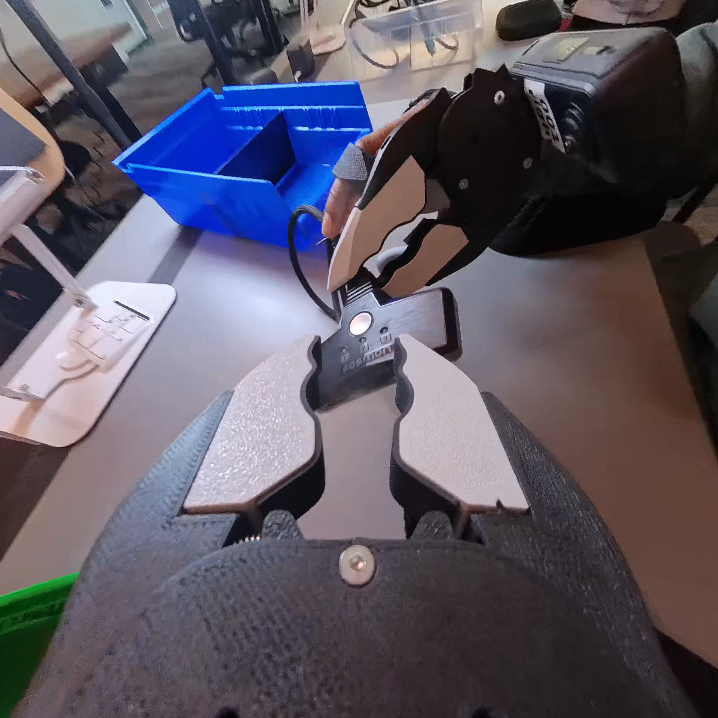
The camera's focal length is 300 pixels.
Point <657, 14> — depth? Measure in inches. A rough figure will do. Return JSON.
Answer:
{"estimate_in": 27}
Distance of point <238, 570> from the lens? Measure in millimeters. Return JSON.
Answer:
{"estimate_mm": 49}
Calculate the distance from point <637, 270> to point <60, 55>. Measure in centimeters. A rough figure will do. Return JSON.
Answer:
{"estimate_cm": 89}
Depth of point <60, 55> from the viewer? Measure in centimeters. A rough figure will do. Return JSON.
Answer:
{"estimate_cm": 49}
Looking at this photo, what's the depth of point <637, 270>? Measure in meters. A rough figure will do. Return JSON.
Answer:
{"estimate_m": 0.29}
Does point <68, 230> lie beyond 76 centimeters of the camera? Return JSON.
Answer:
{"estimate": true}
